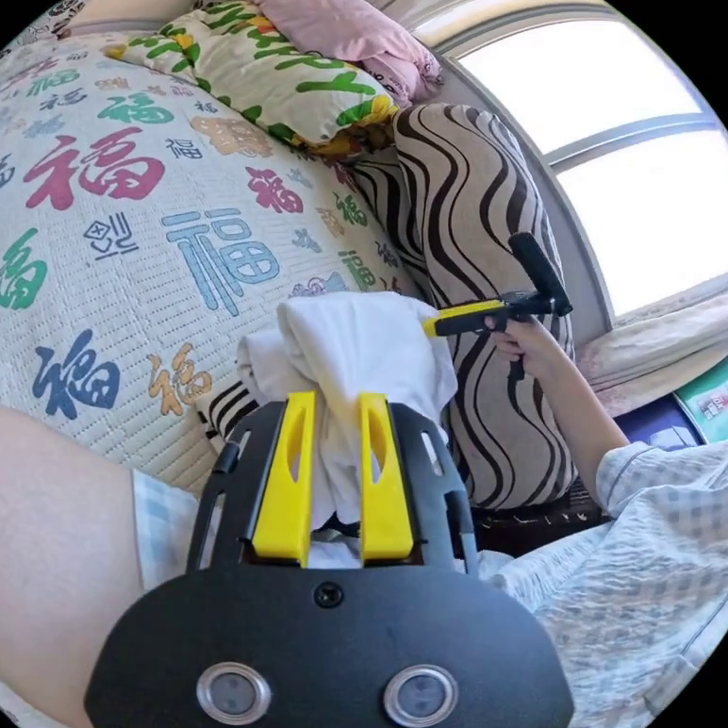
Which one is closer to the lens, point 198,373 or point 310,211, in this image? point 198,373
What is the direct line distance between point 310,211 and point 435,163? No need to be exact. Write numbers in words. twenty-six centimetres
Depth of point 161,445 from the viewer? No need to be exact. Write numbers in words. seventeen centimetres
Is it the case that point 182,237 lies farther from the camera than point 435,163? Yes or no? no
